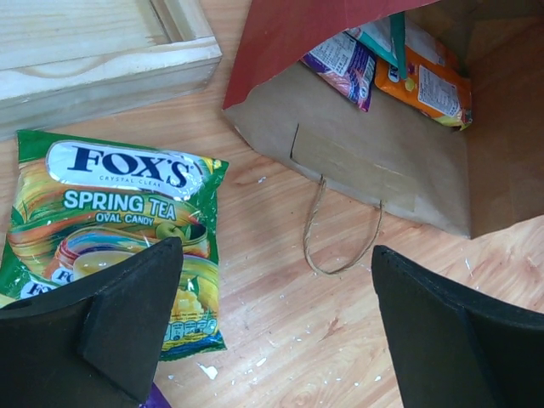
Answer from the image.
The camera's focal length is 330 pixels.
Operator: Suppose wrapping paper unrolled sideways across the frame reached the colourful packet located at column 341, row 59 first and the orange packet located at column 433, row 88 second. Which edge, left or right, did it start at?
1. left 2. right
Robot: 1.
Operator: Suppose a fan blew on the orange packet located at column 433, row 88 from the side that faces the centre of the picture. Which way would it get pushed, left or right?
1. left 2. right
Robot: 2.
